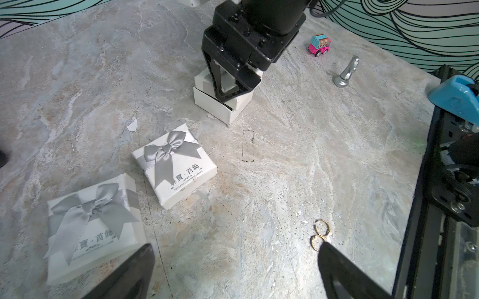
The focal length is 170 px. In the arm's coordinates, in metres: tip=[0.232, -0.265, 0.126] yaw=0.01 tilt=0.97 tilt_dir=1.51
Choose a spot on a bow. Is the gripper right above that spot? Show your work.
Bow: at (113, 214)
Where the gripper would land: (227, 248)
Offset right in the image: about -0.115 m
Offset up in the image: about 0.028 m
Image right, in the arm's axes = (cos(yaw), sin(yaw)) = (cos(0.01), sin(0.01)) = (1.000, 0.010)
Image up, in the arm's axes = (-sin(yaw), cos(yaw)) = (-0.010, 1.000)
Move = offset right * image right + offset up * image up = -0.115 * (1.000, 0.010) + 0.028 * (-0.010, 1.000) = (-0.115, 0.027) m
Target = tip + move = (0.232, -0.265) + (-0.115, 0.027) = (0.117, -0.238) m
Distance to move = sqrt((-0.115)^2 + 0.027^2) = 0.118 m
Lined up (within 0.02 m)? 0.118 >= 0.02, so no
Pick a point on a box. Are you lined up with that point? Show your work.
Box: at (183, 165)
Where the gripper would land: (227, 248)
Offset right in the image: about -0.055 m
Offset up in the image: about 0.082 m
Image right, in the arm's axes = (cos(yaw), sin(yaw)) = (cos(0.01), sin(0.01)) = (1.000, 0.010)
Image up, in the arm's axes = (-sin(yaw), cos(yaw)) = (-0.010, 1.000)
Move = offset right * image right + offset up * image up = -0.055 * (1.000, 0.010) + 0.082 * (-0.010, 1.000) = (-0.056, 0.081) m
Target = tip + move = (0.232, -0.265) + (-0.056, 0.081) = (0.176, -0.184) m
Distance to move = sqrt((-0.056)^2 + 0.081^2) = 0.098 m
Lined up (within 0.02 m)? 0.098 >= 0.02, so no
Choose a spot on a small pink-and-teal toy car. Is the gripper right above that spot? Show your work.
Small pink-and-teal toy car: at (320, 44)
Where the gripper would land: (227, 248)
Offset right in the image: about 0.195 m
Offset up in the image: about 0.367 m
Image right, in the arm's axes = (cos(yaw), sin(yaw)) = (cos(0.01), sin(0.01)) = (1.000, 0.010)
Image up, in the arm's axes = (-sin(yaw), cos(yaw)) = (-0.010, 1.000)
Move = offset right * image right + offset up * image up = 0.195 * (1.000, 0.010) + 0.367 * (-0.010, 1.000) = (0.191, 0.369) m
Target = tip + move = (0.232, -0.265) + (0.191, 0.369) = (0.423, 0.104) m
Distance to move = sqrt(0.191^2 + 0.369^2) = 0.416 m
Lined up (within 0.02 m)? 0.416 >= 0.02, so no
